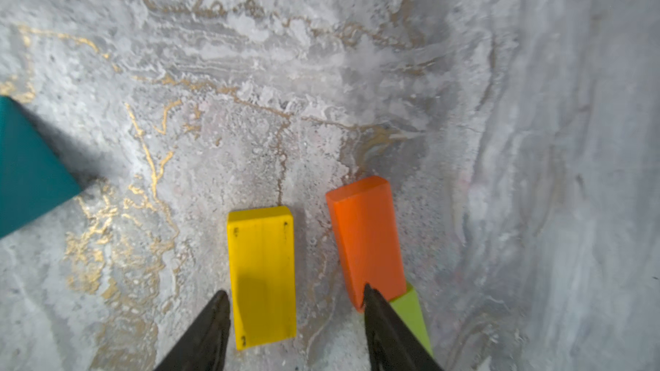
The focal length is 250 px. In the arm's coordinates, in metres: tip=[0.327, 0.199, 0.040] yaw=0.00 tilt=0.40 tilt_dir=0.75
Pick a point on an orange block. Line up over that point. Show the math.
Orange block: at (361, 210)
Spot straight below the gripper: (287, 273)
Error right in the image ~ 0.035 m
Error up in the image ~ 0.027 m
Image right, in the arm's axes = (cos(yaw), sin(yaw)) = (cos(0.00), sin(0.00)) = (1.000, 0.000)
Image up, in the arm's axes = (-sin(yaw), cos(yaw)) = (0.000, 1.000)
Move = error right * image right + error up * image up = 0.035 * (1.000, 0.000) + 0.027 * (0.000, 1.000) = (0.035, 0.027) m
Goal = tip + move = (0.327, 0.199) + (0.035, 0.027) = (0.362, 0.226) m
Length of the move = sqrt(0.035**2 + 0.027**2) = 0.044 m
Lined up to begin with (within 0.02 m)? 0.044 >= 0.02, so no
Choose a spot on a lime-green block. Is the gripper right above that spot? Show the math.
Lime-green block: at (405, 304)
Spot straight below the gripper: (287, 273)
Error right in the image ~ 0.064 m
Error up in the image ~ -0.025 m
Image right, in the arm's axes = (cos(yaw), sin(yaw)) = (cos(0.00), sin(0.00)) = (1.000, 0.000)
Image up, in the arm's axes = (-sin(yaw), cos(yaw)) = (0.000, 1.000)
Move = error right * image right + error up * image up = 0.064 * (1.000, 0.000) + (-0.025) * (0.000, 1.000) = (0.064, -0.025) m
Goal = tip + move = (0.327, 0.199) + (0.064, -0.025) = (0.391, 0.174) m
Length of the move = sqrt(0.064**2 + (-0.025)**2) = 0.069 m
Lined up (within 0.02 m)? 0.069 >= 0.02, so no
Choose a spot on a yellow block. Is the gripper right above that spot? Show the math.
Yellow block: at (259, 230)
Spot straight below the gripper: (287, 273)
Error right in the image ~ -0.013 m
Error up in the image ~ 0.022 m
Image right, in the arm's axes = (cos(yaw), sin(yaw)) = (cos(0.00), sin(0.00)) = (1.000, 0.000)
Image up, in the arm's axes = (-sin(yaw), cos(yaw)) = (0.000, 1.000)
Move = error right * image right + error up * image up = -0.013 * (1.000, 0.000) + 0.022 * (0.000, 1.000) = (-0.013, 0.022) m
Goal = tip + move = (0.327, 0.199) + (-0.013, 0.022) = (0.314, 0.221) m
Length of the move = sqrt((-0.013)**2 + 0.022**2) = 0.026 m
Lined up (within 0.02 m)? 0.026 >= 0.02, so no
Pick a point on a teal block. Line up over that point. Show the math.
Teal block: at (16, 181)
Spot straight below the gripper: (287, 273)
Error right in the image ~ -0.087 m
Error up in the image ~ 0.048 m
Image right, in the arm's axes = (cos(yaw), sin(yaw)) = (cos(0.00), sin(0.00)) = (1.000, 0.000)
Image up, in the arm's axes = (-sin(yaw), cos(yaw)) = (0.000, 1.000)
Move = error right * image right + error up * image up = -0.087 * (1.000, 0.000) + 0.048 * (0.000, 1.000) = (-0.087, 0.048) m
Goal = tip + move = (0.327, 0.199) + (-0.087, 0.048) = (0.240, 0.247) m
Length of the move = sqrt((-0.087)**2 + 0.048**2) = 0.099 m
Lined up to begin with (within 0.02 m)? 0.099 >= 0.02, so no
